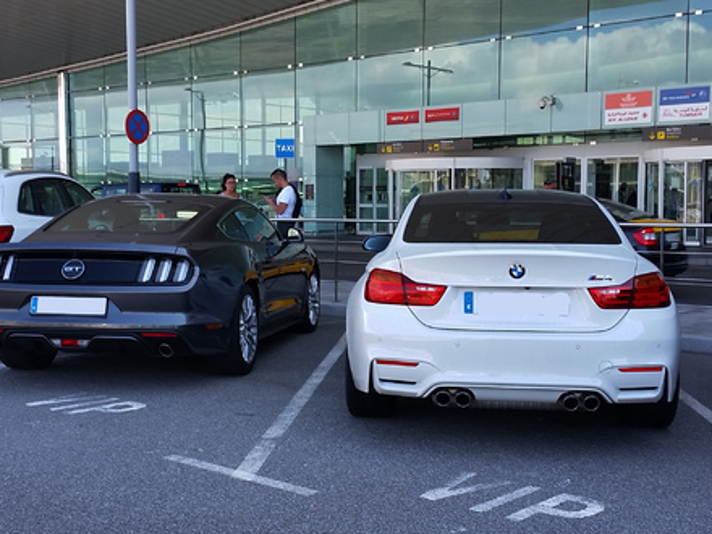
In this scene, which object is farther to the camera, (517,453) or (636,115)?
(636,115)

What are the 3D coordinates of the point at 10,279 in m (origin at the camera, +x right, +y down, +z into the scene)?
(-2.45, 0.09, 6.03)

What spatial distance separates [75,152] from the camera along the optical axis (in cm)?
3822

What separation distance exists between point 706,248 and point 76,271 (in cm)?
736

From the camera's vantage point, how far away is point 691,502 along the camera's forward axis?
3.90 meters

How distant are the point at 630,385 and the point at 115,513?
2.62 metres

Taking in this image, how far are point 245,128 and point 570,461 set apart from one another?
91.5ft

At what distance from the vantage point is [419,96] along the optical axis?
2673 centimetres

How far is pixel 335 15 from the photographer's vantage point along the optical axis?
28431 mm

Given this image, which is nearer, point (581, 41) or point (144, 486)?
point (144, 486)

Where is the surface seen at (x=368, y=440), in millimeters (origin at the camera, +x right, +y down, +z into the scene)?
(68, 983, 4828)

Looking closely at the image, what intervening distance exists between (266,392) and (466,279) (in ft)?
7.08

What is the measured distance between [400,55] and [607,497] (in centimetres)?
2446

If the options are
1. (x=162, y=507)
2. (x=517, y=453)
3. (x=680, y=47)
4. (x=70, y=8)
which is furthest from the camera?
(x=70, y=8)

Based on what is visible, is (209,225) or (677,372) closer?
(677,372)

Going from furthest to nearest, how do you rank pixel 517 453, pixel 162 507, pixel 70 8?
1. pixel 70 8
2. pixel 517 453
3. pixel 162 507

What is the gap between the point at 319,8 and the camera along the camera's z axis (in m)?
28.6

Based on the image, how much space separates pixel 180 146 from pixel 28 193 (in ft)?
83.8

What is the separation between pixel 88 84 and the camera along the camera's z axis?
1468 inches

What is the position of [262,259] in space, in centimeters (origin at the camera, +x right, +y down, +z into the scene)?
(-79, -6, 727)

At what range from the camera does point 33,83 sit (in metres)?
40.1

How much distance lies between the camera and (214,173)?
106 feet

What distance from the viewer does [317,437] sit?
16.0ft
